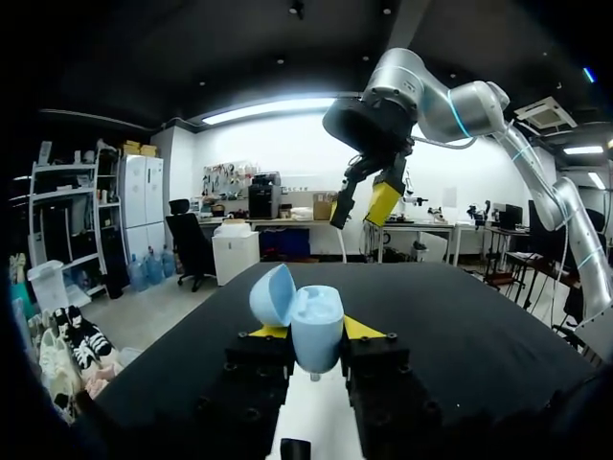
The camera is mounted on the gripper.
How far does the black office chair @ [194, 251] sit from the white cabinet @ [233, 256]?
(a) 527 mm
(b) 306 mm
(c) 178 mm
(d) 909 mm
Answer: (a) 527 mm
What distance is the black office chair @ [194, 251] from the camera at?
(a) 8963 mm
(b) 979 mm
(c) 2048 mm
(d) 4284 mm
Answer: (c) 2048 mm
